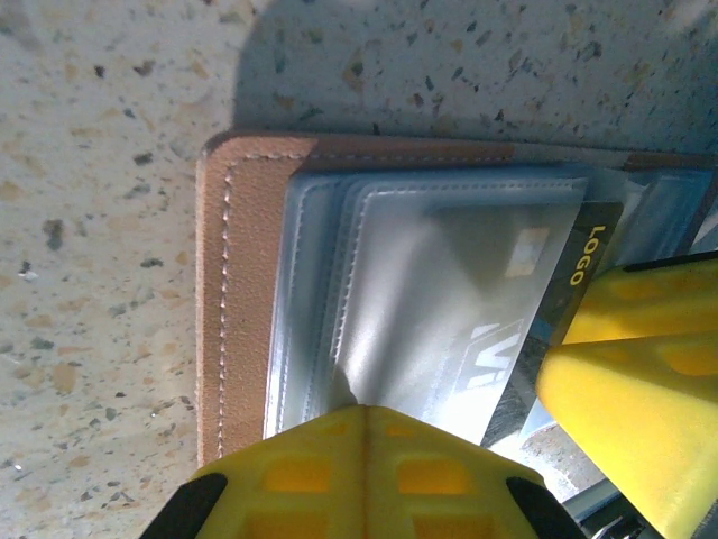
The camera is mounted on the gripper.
The camera sees pixel (579, 321) at a depth of 12cm.
The estimated distance from pixel (554, 289) to pixel (609, 256) is 3cm.
From the lens, pixel (490, 220) is about 8cm away.
The actual distance between pixel (467, 275) and pixel (490, 220) is close to 1cm.
Pixel (609, 256) lies at roughly 12cm from the camera.
